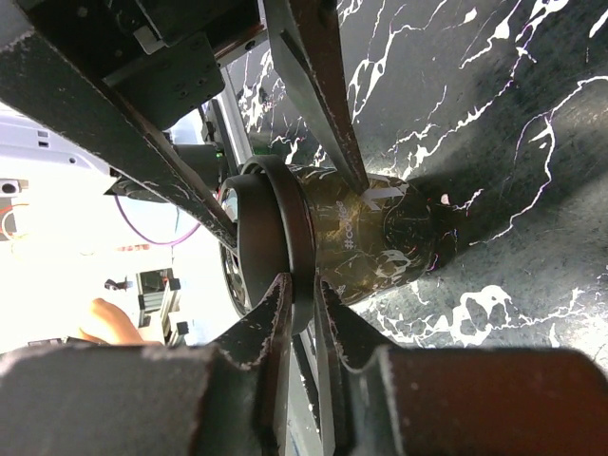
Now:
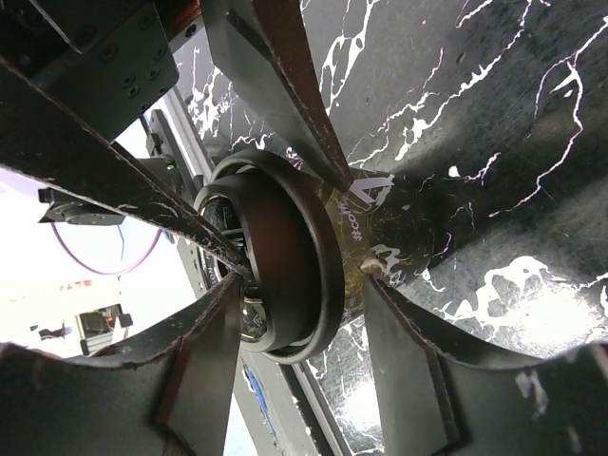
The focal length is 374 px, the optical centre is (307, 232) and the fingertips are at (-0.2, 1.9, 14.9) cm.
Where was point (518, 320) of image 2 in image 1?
[482, 341]
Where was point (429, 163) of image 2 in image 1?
[426, 188]
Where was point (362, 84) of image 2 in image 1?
[379, 106]
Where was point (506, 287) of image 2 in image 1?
[477, 310]
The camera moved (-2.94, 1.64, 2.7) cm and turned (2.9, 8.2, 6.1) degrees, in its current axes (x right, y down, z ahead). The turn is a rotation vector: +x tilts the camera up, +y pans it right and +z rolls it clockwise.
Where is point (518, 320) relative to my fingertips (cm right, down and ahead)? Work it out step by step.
In image 1: (482, 341)
Lens distortion: small
Without the rotation = (482, 341) rotated by (-2.9, -8.2, -6.1) degrees = (433, 339)
Parallax in x = 433 - 518 = -85 px
Pixels from centre = 433 - 307 = 126 px
Depth = (focal length * move right - pixels from centre * move ahead) / parallax = (374 * (-2.94) - 126 * 2.7) / (-85) = (-1099.56 - 340.2) / (-85) = -1439.76 / (-85) = 16.9 cm
Right of the camera = (x - centre x) * depth / focal length = (518 - 307) * 16.9 / 374 = 9.5 cm
Down from the camera = (y - centre y) * depth / focal length = (320 - 232) * 16.9 / 374 = 4.0 cm
Offset = (right, down, depth) - fingertips = (9.5, 4.0, 16.9) - (-0.2, 1.9, 14.9) = (9.7, 2.1, 2.0) cm
Between the fingers? no
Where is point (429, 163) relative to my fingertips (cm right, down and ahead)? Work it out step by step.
In image 1: (426, 188)
Lens distortion: small
Without the rotation = (426, 188) rotated by (-2.9, -8.2, -6.1) degrees = (365, 199)
Parallax in x = 365 - 429 = -64 px
Pixels from centre = 365 - 307 = 58 px
Depth = (focal length * move right - pixels from centre * move ahead) / parallax = (374 * (-2.94) - 58 * 2.7) / (-64) = (-1099.56 - 156.6) / (-64) = -1256.16 / (-64) = 19.6 cm
Right of the camera = (x - centre x) * depth / focal length = (429 - 307) * 19.6 / 374 = 6.4 cm
Down from the camera = (y - centre y) * depth / focal length = (163 - 232) * 19.6 / 374 = -3.6 cm
Offset = (right, down, depth) - fingertips = (6.4, -3.6, 19.6) - (-0.2, 1.9, 14.9) = (6.6, -5.5, 4.7) cm
Between the fingers? no
